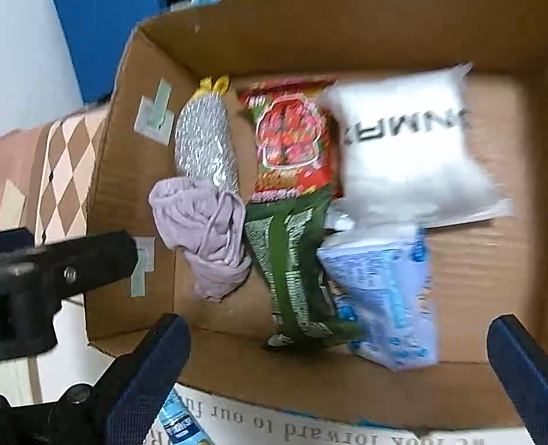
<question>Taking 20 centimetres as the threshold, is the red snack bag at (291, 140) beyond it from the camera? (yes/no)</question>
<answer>Yes</answer>
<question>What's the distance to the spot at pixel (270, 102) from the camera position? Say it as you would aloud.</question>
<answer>Twenty-six centimetres</answer>
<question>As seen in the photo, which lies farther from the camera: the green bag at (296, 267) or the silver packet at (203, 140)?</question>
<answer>The silver packet</answer>
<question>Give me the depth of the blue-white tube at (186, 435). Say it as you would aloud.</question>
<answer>Twenty-nine centimetres</answer>
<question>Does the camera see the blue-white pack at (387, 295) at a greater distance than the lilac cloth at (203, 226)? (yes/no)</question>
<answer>No</answer>
